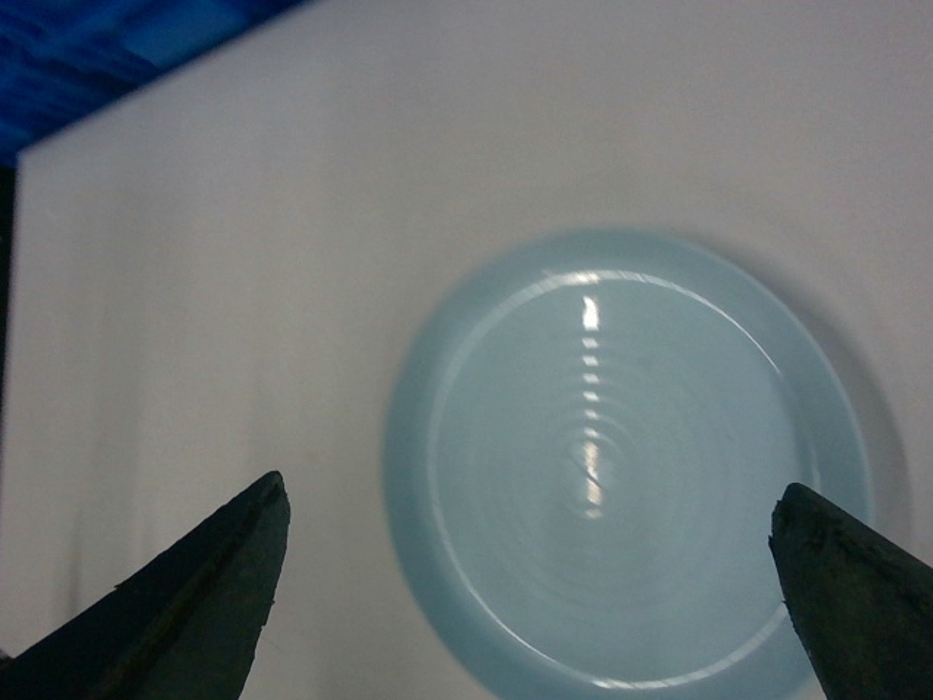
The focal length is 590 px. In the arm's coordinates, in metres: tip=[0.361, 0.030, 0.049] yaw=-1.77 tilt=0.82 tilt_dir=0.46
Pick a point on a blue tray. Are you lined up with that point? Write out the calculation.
Blue tray: pixel (627, 460)
Going straight down, the gripper lands at: (705, 457)
Error right in the image ≈ -0.028 m
Error up in the image ≈ -0.002 m
Image right, in the arm's axes = (cos(yaw), sin(yaw)) = (cos(-1.77), sin(-1.77)) = (-0.198, -0.980)
Image up, in the arm's axes = (-sin(yaw), cos(yaw)) = (0.980, -0.198)
Move = error right · image right + error up · image up = -0.028 · (-0.198, -0.980) + (-0.002) · (0.980, -0.198) = (0.004, 0.028) m
Target = tip + move = (0.361, 0.030) + (0.004, 0.028) = (0.365, 0.058) m
Length of the move = √(0.004² + 0.028²) = 0.028 m
Lined up (within 0.02 m)? 0.028 ≥ 0.02, so no
